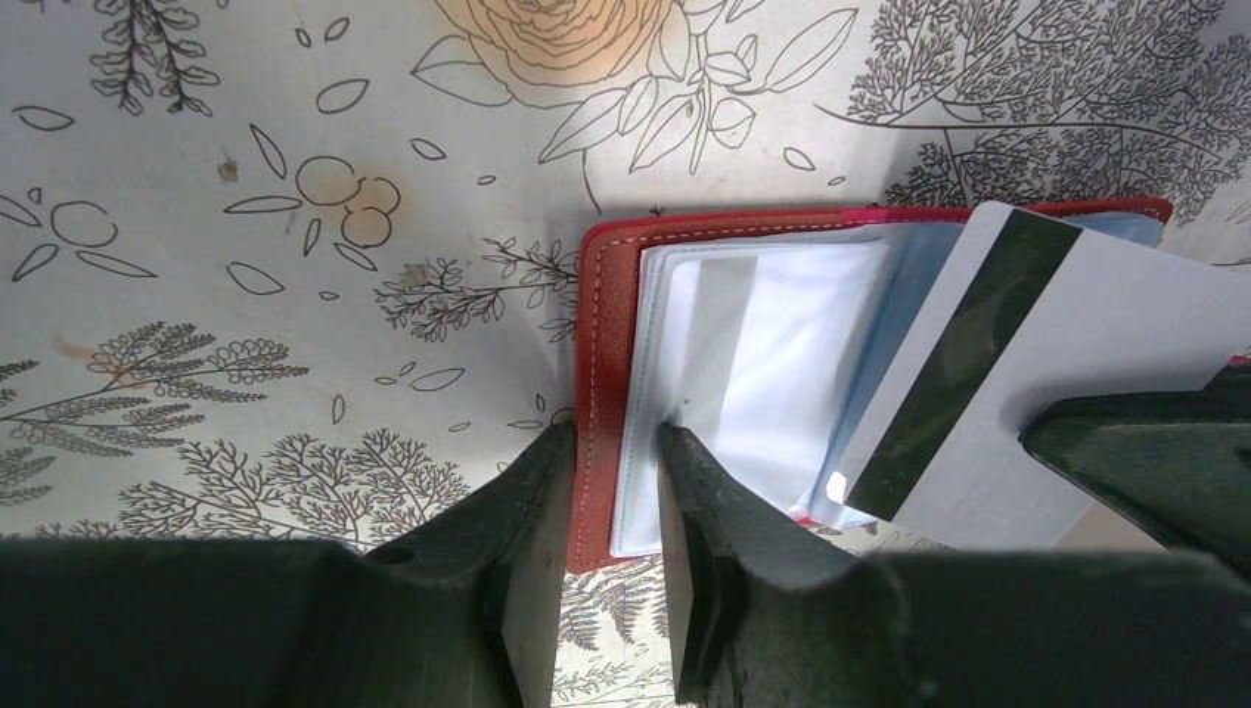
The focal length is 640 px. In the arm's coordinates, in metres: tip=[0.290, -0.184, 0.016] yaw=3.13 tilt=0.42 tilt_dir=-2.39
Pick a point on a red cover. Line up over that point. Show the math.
Red cover: pixel (614, 242)
Where the gripper would land: (619, 440)
Gap right in the image ≈ -0.002 m
Gap up in the image ≈ 0.050 m
Image right, in the arm's axes = (cos(yaw), sin(yaw)) = (cos(3.13), sin(3.13)) = (-1.000, 0.012)
Image up, in the arm's axes = (-sin(yaw), cos(yaw)) = (-0.012, -1.000)
Move = gap right * image right + gap up * image up = -0.002 * (-1.000, 0.012) + 0.050 * (-0.012, -1.000) = (0.001, -0.050) m
Goal = tip + move = (0.290, -0.184) + (0.001, -0.050) = (0.291, -0.234) m
Length of the move = sqrt(0.001^2 + (-0.050)^2) = 0.050 m
Lined up before moving (within 0.02 m)? 0.050 >= 0.02, so no
